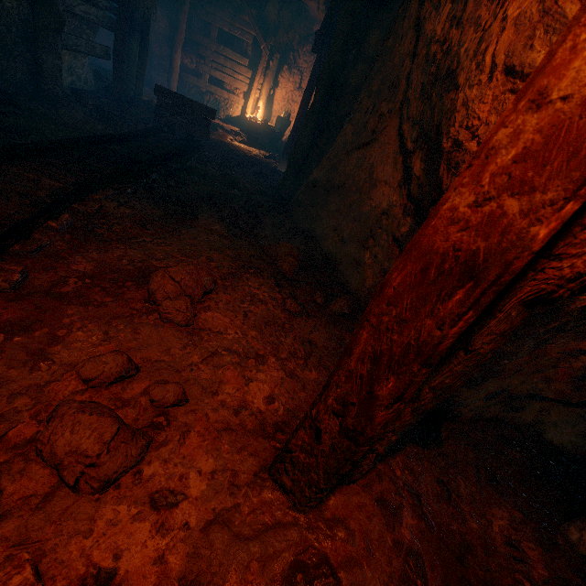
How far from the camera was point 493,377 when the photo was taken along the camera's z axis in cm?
219

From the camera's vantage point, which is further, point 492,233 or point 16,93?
point 16,93

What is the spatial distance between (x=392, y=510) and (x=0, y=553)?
1.55 metres

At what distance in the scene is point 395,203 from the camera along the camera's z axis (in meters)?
2.96

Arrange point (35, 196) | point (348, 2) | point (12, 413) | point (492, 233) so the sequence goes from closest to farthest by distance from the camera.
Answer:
point (492, 233), point (12, 413), point (35, 196), point (348, 2)

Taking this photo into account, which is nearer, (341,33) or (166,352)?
(166,352)

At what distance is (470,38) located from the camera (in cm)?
203

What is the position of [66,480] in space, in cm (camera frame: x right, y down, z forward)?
(-88, 73, 113)

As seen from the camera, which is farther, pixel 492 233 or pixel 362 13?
pixel 362 13

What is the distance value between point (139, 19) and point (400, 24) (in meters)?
7.12

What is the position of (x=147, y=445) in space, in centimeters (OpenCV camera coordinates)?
(-67, 70, 134)

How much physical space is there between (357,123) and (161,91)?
419 cm

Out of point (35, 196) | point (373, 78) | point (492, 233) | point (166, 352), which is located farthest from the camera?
point (373, 78)

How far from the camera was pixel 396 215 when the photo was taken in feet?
9.52

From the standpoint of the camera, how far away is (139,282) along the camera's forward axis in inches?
82.4

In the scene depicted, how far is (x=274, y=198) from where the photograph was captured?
5535 mm

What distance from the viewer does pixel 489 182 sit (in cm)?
65

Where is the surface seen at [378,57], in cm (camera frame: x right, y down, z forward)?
(110, -303, 377)

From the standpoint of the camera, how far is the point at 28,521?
105 cm

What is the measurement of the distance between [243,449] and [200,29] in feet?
48.5

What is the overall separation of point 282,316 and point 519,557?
6.65 feet

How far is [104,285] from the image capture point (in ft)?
6.43

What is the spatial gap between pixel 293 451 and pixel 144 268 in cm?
172
